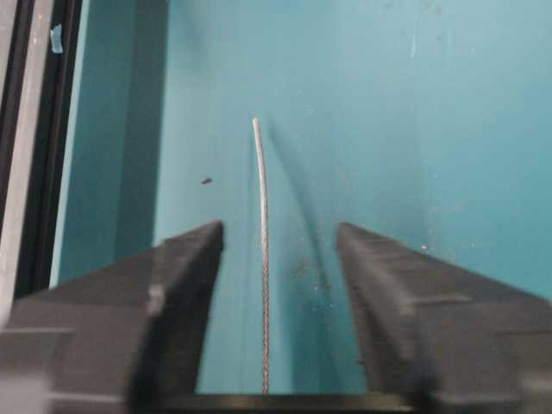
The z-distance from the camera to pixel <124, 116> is 8 inches.
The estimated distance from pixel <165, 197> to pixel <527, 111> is 5 inches.
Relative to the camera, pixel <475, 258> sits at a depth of 8 inches.
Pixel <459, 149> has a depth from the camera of 8 inches.
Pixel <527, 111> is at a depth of 8 inches.
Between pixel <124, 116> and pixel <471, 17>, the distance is 5 inches.
